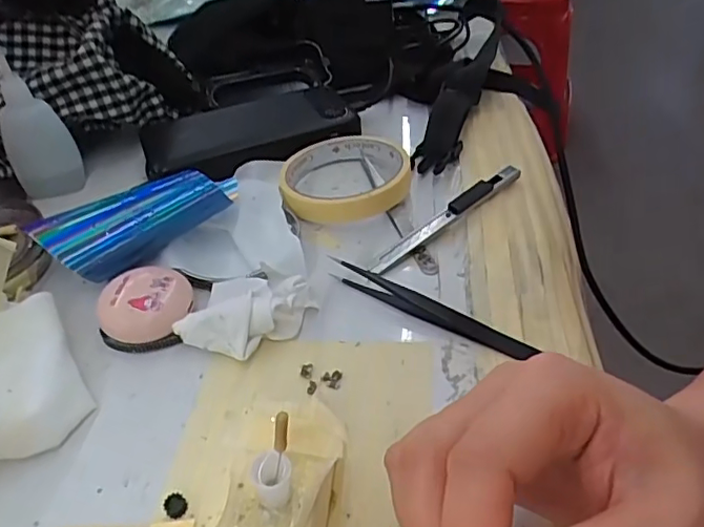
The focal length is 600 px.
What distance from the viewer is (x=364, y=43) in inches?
21.33

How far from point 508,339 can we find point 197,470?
0.159 m

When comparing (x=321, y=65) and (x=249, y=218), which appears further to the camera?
(x=321, y=65)

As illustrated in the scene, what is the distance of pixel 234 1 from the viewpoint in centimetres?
57.1

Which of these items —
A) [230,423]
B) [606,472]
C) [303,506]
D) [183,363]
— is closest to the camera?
[606,472]

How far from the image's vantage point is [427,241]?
35.8 centimetres

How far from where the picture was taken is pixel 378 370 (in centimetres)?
29.1

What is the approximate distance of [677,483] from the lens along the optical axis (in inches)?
6.59

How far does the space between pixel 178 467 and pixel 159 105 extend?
0.990ft

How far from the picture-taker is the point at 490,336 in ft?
0.987

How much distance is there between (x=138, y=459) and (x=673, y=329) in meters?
1.826

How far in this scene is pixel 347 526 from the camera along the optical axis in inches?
9.28

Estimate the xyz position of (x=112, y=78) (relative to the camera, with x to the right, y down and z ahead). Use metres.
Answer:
(-0.169, -0.131, 0.422)

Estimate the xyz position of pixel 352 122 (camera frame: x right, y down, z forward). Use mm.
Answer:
(0, -104, 436)

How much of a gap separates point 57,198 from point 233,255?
16.1 centimetres

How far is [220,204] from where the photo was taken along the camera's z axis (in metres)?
0.351

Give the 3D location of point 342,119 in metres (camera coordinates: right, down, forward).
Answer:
(-0.007, -0.107, 0.442)

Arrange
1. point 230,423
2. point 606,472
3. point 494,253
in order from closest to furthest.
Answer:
point 606,472, point 230,423, point 494,253

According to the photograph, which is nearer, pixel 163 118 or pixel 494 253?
pixel 494 253

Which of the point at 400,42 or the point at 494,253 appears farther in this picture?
the point at 400,42

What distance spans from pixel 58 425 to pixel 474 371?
0.195 m

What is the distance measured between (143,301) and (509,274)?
197 millimetres

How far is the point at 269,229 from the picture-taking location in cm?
37.2
